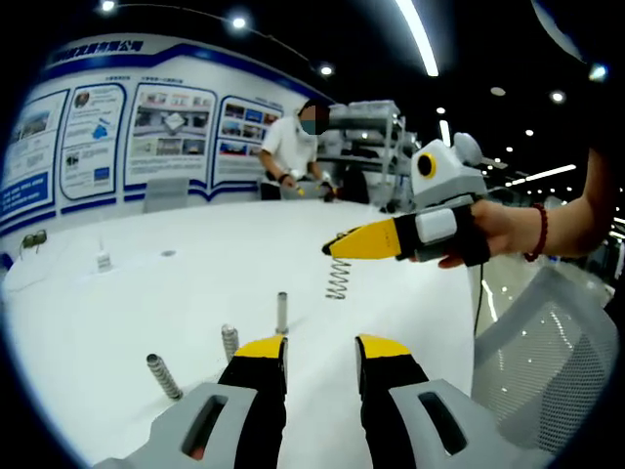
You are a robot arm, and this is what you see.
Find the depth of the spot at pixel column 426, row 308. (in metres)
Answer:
The camera is 0.315 m from the spot at pixel column 426, row 308.
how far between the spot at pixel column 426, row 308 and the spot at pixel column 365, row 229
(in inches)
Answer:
approx 10.6 in
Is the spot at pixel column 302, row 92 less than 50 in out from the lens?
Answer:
no
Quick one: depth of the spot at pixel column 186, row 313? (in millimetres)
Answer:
236 mm.
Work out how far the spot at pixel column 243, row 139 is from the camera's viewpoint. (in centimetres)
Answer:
That's 216.9 cm.
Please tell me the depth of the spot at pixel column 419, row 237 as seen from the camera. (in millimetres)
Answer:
It's 138 mm away.
